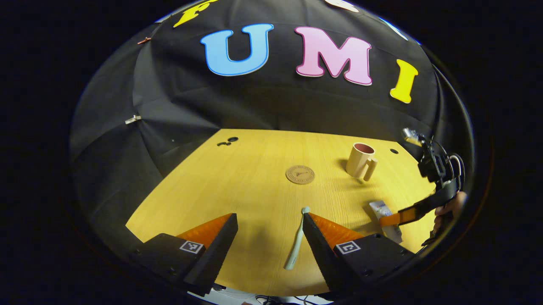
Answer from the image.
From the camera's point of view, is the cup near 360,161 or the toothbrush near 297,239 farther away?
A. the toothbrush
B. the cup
B. the cup
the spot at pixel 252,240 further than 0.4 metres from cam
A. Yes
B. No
B. No
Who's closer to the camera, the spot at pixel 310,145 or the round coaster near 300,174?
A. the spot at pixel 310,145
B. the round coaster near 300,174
B. the round coaster near 300,174
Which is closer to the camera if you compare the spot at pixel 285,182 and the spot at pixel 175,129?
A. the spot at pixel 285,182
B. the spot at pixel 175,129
A. the spot at pixel 285,182
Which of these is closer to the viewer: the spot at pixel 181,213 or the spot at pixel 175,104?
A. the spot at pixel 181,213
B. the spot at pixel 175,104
A. the spot at pixel 181,213
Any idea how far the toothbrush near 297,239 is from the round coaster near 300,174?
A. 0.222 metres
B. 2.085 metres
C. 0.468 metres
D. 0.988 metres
A. 0.222 metres
